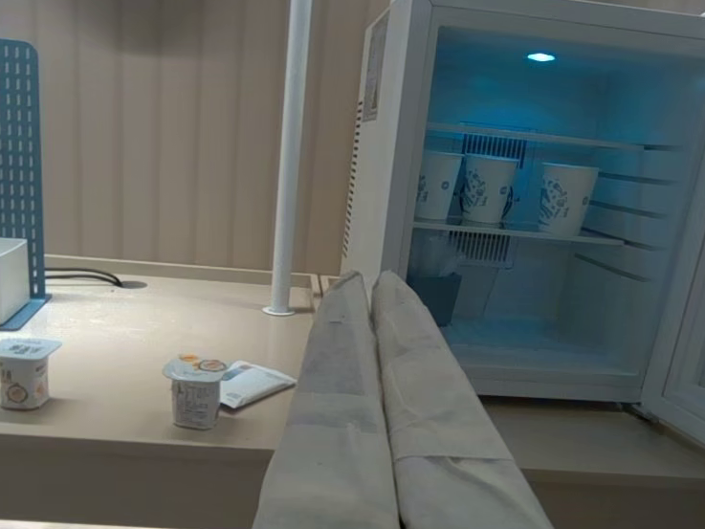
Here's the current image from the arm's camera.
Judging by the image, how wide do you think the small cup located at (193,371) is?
My estimate is 4.9 cm.

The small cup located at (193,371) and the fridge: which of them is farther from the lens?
My answer is the fridge.

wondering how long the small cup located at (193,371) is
Maybe 7.4 cm.

